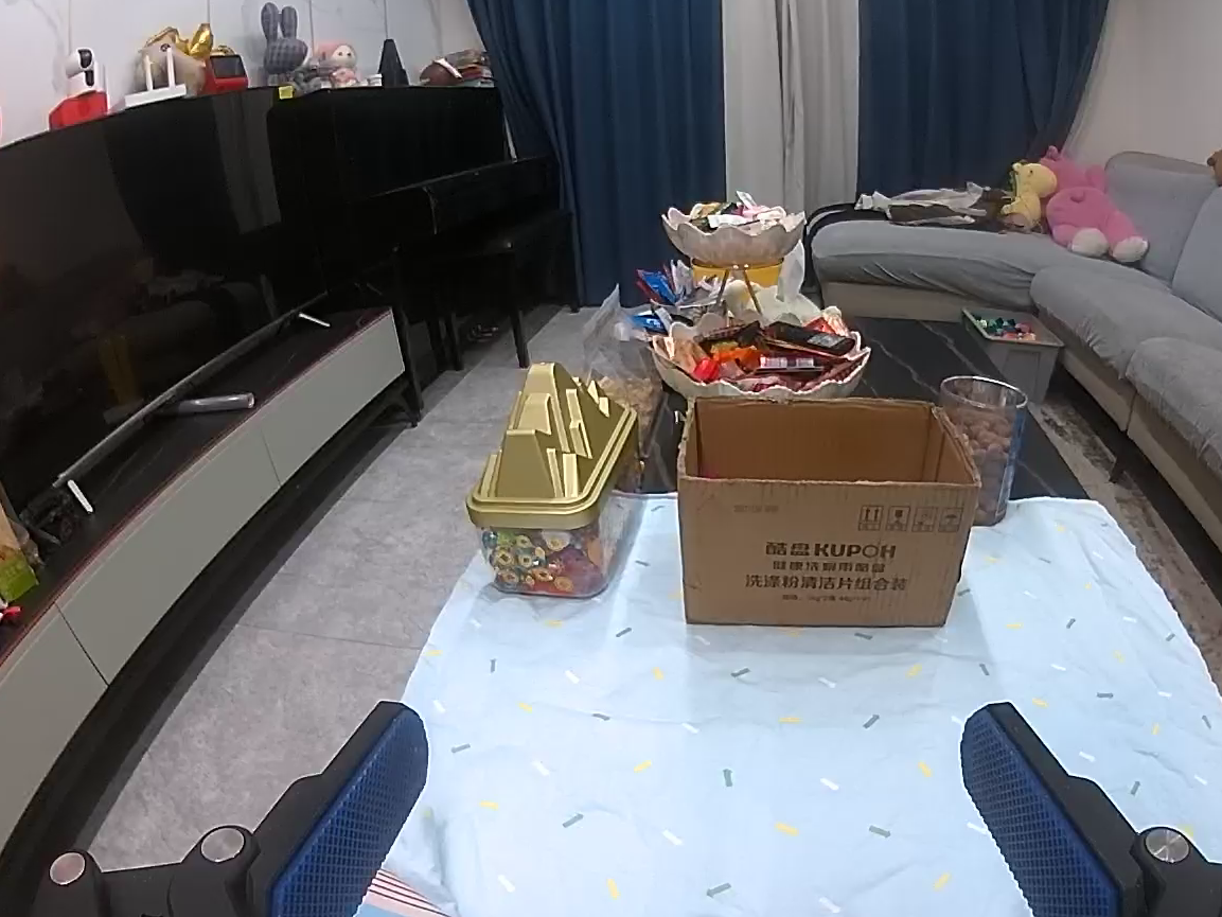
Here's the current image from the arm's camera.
1. Someone wants to drag the gold lid seen at x=551, y=474 to the cardboard box seen at x=828, y=512. Do they drag it right or left in the picture? Format: JSON
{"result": "right"}
2. Is the cardboard box seen at x=828, y=512 less broad than 5.3 inches? Format: JSON
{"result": false}
3. Please say whether the gold lid seen at x=551, y=474 appears left or right of the television seen at x=174, y=234 in the photo. Format: JSON
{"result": "right"}
4. Taking the television seen at x=174, y=234 as the fixed target, in which direction, right or left, must the light blue cloth seen at x=715, y=828 travel within the frame? Format: JSON
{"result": "left"}
5. With the cardboard box seen at x=828, y=512 as the destination, does the television seen at x=174, y=234 travel closer to the camera or farther from the camera? Format: JSON
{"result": "closer"}
6. What depth direction, closer to the camera or farther from it, takes the television seen at x=174, y=234 to the light blue cloth seen at x=715, y=828? Format: JSON
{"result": "closer"}
